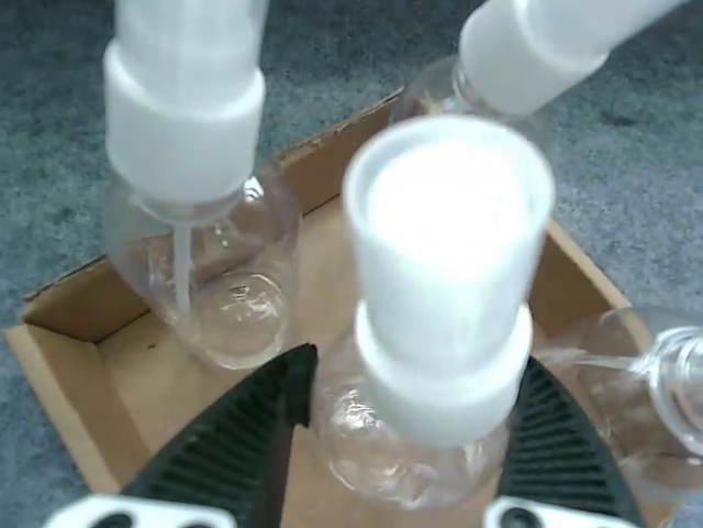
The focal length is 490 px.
true distance the cardboard box at (82, 380) to the surface at (301, 77) = 15.4cm
straight-line distance the surface at (472, 24) to the surface at (588, 305) = 10.9cm
distance from camera to the cardboard box at (82, 380) = 14.7cm
distance between the surface at (162, 407) and the surface at (193, 501) = 10.6cm
depth to the surface at (588, 305) = 16.8cm
larger camera distance the surface at (162, 407) or the surface at (317, 90) = the surface at (317, 90)
greater camera distance (the surface at (472, 24), the surface at (193, 501)) = the surface at (472, 24)
real distance the surface at (317, 90) to the surface at (610, 245) = 14.7cm
